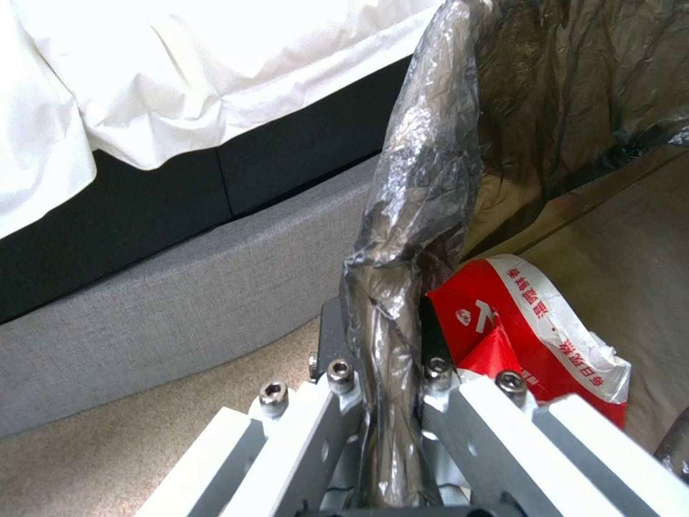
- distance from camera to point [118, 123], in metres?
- Point [118, 123] sits about 0.252 metres away.
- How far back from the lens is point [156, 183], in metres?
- It's roughly 0.338 metres from the lens.
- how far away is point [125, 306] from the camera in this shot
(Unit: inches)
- About 15.0 inches from the camera.
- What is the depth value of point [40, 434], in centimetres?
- Approximately 45.1 centimetres.
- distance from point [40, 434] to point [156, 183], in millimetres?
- About 328 millimetres apart.
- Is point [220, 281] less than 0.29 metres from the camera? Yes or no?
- no
